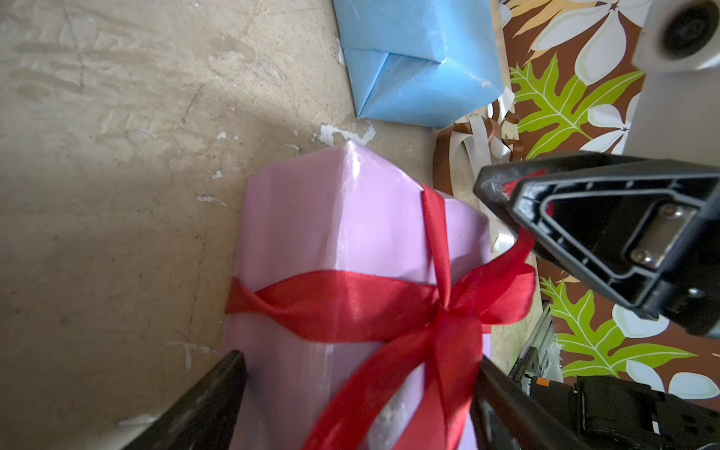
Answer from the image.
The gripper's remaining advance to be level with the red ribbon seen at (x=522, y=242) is 1.7 inches.
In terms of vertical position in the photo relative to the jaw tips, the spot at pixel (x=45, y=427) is further down.
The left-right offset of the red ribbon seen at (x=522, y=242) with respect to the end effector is 3.2 inches to the right.
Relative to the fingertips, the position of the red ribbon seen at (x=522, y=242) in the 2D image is higher.
